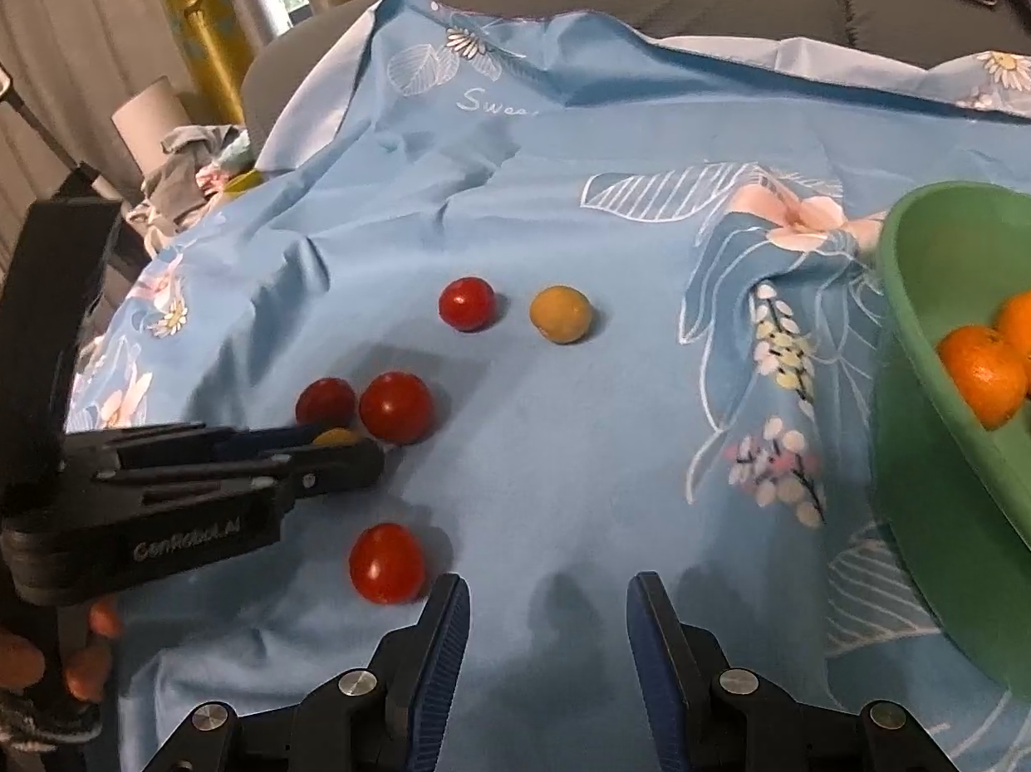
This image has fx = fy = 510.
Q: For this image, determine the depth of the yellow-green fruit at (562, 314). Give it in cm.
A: 21.2 cm.
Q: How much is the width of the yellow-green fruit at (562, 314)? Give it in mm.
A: Maybe 27 mm.
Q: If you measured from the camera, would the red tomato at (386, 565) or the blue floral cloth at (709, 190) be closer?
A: The red tomato is the nearer one.
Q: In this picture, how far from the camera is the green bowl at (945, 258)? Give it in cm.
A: Somewhere near 14.8 cm.
